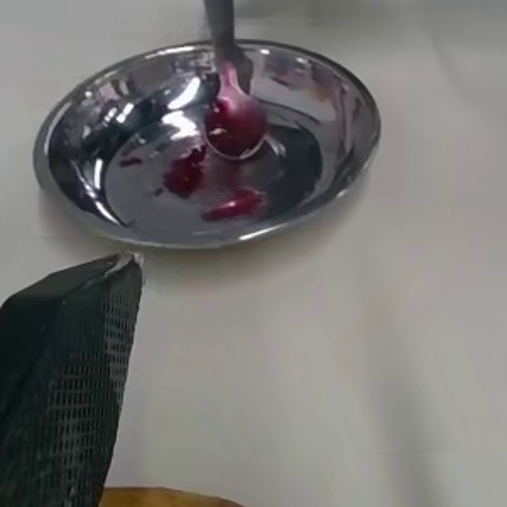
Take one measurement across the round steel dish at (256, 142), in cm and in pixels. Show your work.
Real span ≈ 14.0 cm
Endpoints: (33, 157), (379, 134)
Span in pixels = √((379 − 33)² + (157 − 134)²) = 347 px
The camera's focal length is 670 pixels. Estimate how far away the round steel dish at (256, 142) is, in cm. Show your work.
Distance = focal length × real span / span in pixels = 670 × 14.0 / 347 = 27.0 cm
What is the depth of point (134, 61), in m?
0.315
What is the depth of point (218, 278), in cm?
24.9
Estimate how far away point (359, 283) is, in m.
0.245
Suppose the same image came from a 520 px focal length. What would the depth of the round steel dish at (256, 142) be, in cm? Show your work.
Distance = focal length × real span / span in pixels = 520 × 14.0 / 347 = 21.0 cm
